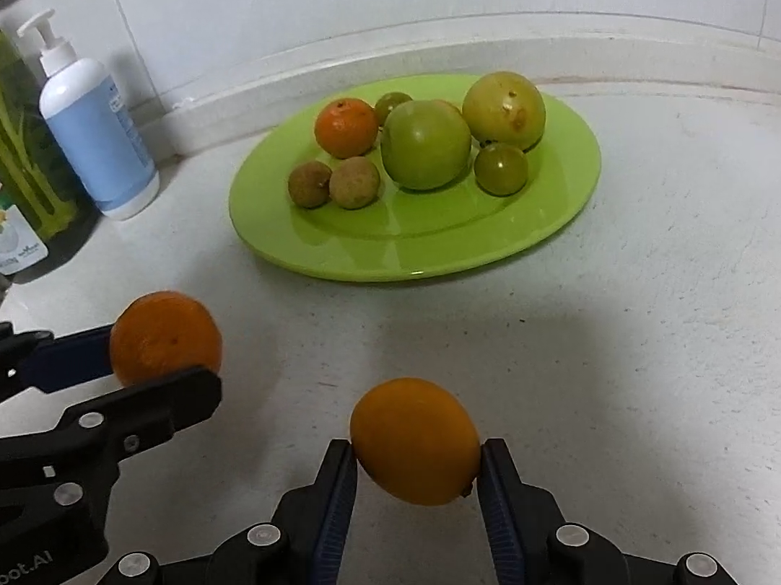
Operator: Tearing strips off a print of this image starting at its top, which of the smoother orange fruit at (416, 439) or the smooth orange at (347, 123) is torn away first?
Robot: the smooth orange
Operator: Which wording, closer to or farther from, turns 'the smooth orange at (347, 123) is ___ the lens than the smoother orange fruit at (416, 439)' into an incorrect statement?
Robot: closer to
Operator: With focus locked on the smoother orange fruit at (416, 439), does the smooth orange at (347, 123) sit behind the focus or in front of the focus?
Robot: behind the focus
